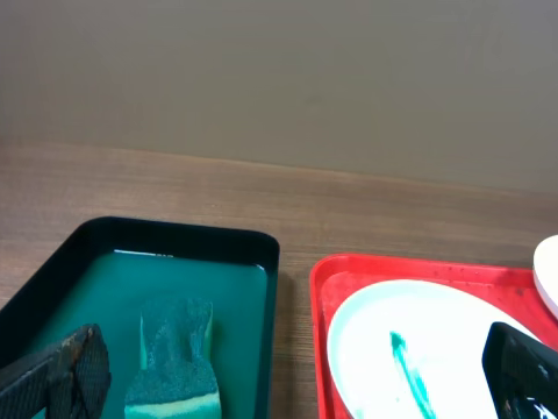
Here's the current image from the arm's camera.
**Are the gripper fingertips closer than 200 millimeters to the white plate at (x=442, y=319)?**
No.

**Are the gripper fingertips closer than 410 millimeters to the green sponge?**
Yes.

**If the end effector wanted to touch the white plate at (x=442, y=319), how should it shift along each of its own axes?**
132 millimeters right, 166 millimeters down and 192 millimeters forward.

